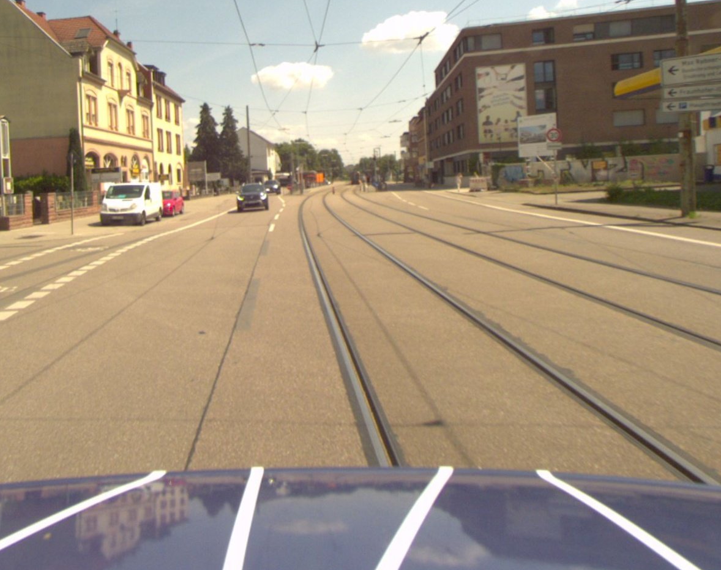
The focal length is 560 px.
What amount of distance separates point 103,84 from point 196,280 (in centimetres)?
3416

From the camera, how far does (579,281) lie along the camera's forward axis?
909cm

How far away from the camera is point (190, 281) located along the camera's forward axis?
9.37 metres

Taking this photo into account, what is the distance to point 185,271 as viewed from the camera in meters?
10.4

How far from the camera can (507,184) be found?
4684 centimetres

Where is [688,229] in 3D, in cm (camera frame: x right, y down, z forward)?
(804, -158, 1586)

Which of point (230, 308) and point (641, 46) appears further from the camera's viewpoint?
point (641, 46)

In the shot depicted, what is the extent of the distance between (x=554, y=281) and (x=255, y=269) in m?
5.16

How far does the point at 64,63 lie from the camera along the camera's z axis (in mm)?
31963

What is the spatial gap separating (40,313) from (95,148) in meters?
32.9

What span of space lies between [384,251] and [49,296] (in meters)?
7.28

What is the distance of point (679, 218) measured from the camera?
707 inches

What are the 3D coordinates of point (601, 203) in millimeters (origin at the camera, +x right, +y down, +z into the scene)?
(10424, -3855, 27149)

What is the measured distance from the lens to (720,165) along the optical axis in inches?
1368

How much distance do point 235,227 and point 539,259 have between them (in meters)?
12.5

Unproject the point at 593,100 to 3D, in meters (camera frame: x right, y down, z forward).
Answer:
(23.49, -19.40, 60.90)

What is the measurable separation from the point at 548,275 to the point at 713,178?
1098 inches

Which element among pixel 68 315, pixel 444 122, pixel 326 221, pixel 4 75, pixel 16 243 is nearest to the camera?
pixel 68 315

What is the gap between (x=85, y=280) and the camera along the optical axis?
9.51 metres

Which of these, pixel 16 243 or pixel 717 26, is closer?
pixel 16 243

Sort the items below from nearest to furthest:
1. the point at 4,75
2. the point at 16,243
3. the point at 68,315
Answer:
the point at 68,315 < the point at 16,243 < the point at 4,75

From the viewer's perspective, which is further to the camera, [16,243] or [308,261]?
[16,243]

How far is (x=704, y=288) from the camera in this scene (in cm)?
862
